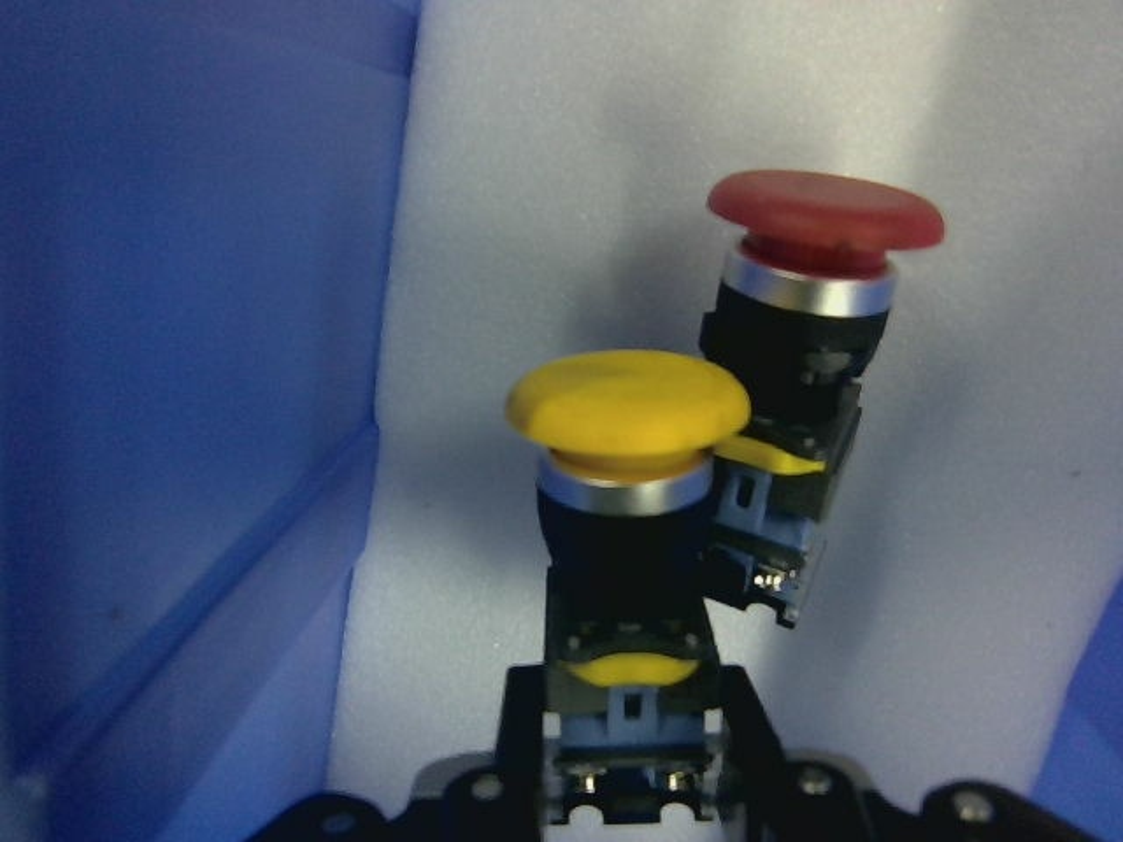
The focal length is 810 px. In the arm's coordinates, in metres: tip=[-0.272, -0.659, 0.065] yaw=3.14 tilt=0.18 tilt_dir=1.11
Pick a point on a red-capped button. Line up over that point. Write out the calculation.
Red-capped button: at (816, 223)
Where the gripper would land: (626, 720)
Offset right in the image ≈ 0.031 m
Offset up in the image ≈ 0.094 m
Image right, in the arm's axes = (cos(yaw), sin(yaw)) = (cos(3.14), sin(3.14)) = (-1.000, 0.002)
Image up, in the arm's axes = (-sin(yaw), cos(yaw)) = (-0.002, -1.000)
Move = offset right × image right + offset up × image up = 0.031 × (-1.000, 0.002) + 0.094 × (-0.002, -1.000) = (-0.031, -0.094) m
Goal = tip + move = (-0.272, -0.659) + (-0.031, -0.094) = (-0.303, -0.753) m
Distance to move = √((-0.031)² + (-0.094)²) = 0.099 m
Lined up to begin with (within 0.02 m)? 0.099 ≥ 0.02, so no
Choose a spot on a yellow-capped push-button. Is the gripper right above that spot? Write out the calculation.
Yellow-capped push-button: at (629, 413)
Where the gripper would land: (626, 720)
Offset right in the image ≈ 0.001 m
Offset up in the image ≈ 0.067 m
Image right, in the arm's axes = (cos(yaw), sin(yaw)) = (cos(3.14), sin(3.14)) = (-1.000, 0.002)
Image up, in the arm's axes = (-sin(yaw), cos(yaw)) = (-0.002, -1.000)
Move = offset right × image right + offset up × image up = 0.001 × (-1.000, 0.002) + 0.067 × (-0.002, -1.000) = (-0.001, -0.067) m
Goal = tip + move = (-0.272, -0.659) + (-0.001, -0.067) = (-0.273, -0.726) m
Distance to move = √((-0.001)² + (-0.067)²) = 0.067 m
Lined up (within 0.02 m)? 0.067 ≥ 0.02, so no
